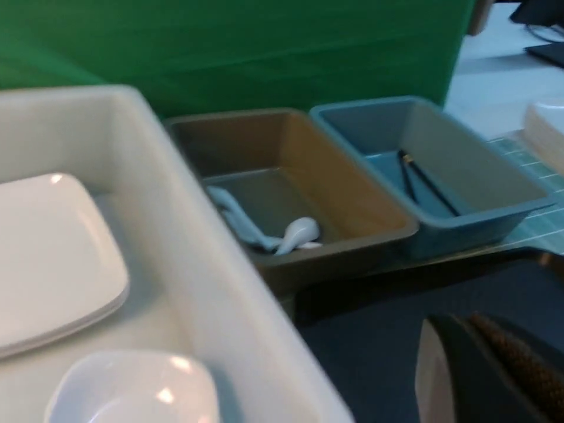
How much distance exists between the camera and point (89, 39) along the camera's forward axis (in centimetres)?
60.9

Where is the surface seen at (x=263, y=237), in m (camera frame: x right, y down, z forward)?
(-0.023, 0.033, 0.656)

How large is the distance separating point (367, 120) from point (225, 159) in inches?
9.52

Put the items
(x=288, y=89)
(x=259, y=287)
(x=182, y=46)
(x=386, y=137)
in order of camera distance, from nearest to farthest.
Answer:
(x=259, y=287), (x=182, y=46), (x=288, y=89), (x=386, y=137)

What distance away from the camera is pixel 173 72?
2.234 feet

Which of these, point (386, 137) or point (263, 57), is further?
point (386, 137)

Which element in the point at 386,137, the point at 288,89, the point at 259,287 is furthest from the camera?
the point at 386,137

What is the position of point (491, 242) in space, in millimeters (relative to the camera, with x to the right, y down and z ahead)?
(290, 43, 753)

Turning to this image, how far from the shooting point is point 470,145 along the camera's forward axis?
81.8 centimetres

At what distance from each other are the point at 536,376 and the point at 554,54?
1.525 metres

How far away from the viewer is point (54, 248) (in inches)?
22.49

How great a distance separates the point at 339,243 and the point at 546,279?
0.322 meters

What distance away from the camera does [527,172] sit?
0.752 meters

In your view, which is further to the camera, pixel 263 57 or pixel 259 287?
pixel 263 57

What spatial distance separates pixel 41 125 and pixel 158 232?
190 millimetres

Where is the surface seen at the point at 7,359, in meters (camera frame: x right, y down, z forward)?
(-0.257, 0.139, 0.487)

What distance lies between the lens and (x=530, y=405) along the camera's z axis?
0.087 metres

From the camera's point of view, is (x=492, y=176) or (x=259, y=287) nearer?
(x=259, y=287)

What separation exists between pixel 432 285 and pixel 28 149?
0.511m

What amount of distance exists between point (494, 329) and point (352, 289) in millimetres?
533

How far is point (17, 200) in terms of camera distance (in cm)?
62.2

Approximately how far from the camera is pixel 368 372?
542 millimetres

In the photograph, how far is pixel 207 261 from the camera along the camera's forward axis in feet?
1.561
